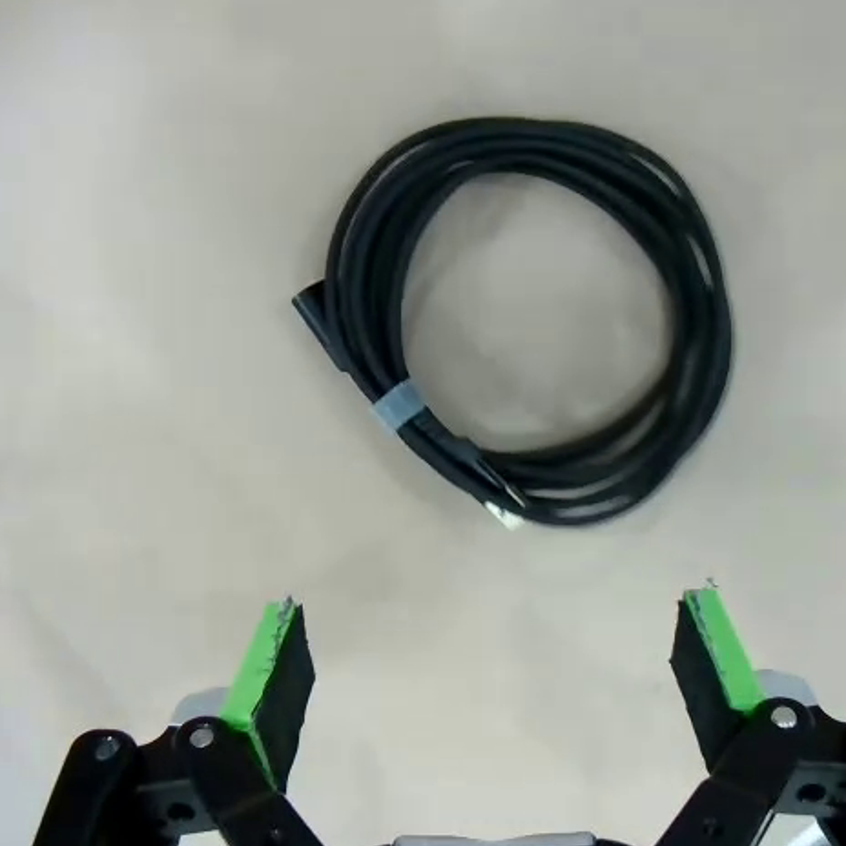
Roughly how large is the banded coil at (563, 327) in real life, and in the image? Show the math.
Physical size: about 14.6 cm
Edges: (375, 165), (697, 442)
Size in pixels = sqrt((697 - 375)^2 + (442 - 165)^2) = 425 px
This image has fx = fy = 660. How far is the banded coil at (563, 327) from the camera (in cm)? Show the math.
Depth = focal length * physical size / size in pixels = 660 * 14.6 / 425 = 22.7 cm
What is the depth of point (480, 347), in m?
0.229
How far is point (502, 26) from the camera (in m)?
0.211
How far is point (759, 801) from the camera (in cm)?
7.7
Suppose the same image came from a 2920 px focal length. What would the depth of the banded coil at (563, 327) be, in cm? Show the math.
Depth = focal length * physical size / size in pixels = 2920 * 14.6 / 425 = 100.3 cm
